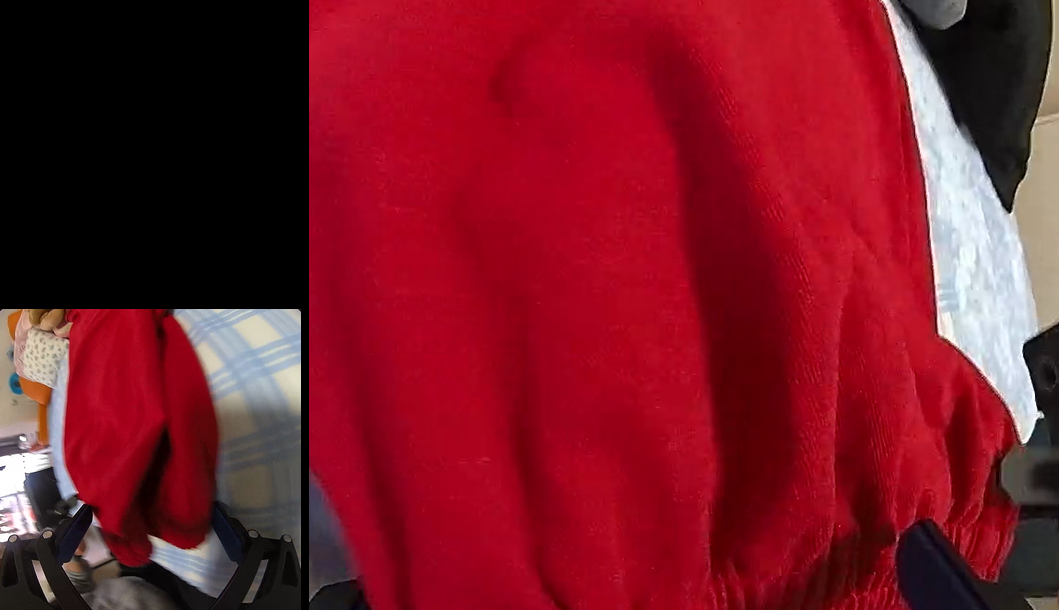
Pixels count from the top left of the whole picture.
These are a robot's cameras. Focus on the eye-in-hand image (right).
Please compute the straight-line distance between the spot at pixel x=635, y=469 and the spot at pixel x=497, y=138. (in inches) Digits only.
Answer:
2.7
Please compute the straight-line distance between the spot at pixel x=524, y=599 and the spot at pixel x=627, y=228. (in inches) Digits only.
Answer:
2.7
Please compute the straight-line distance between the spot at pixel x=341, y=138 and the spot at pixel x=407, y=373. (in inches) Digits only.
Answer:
1.8
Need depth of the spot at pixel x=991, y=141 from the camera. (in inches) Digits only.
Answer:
22.9
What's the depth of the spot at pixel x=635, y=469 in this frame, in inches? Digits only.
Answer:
3.9
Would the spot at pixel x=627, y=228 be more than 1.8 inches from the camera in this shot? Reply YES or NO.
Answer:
YES.
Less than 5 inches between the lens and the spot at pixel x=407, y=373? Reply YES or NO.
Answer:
YES.
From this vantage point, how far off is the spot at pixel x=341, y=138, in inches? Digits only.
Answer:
3.4
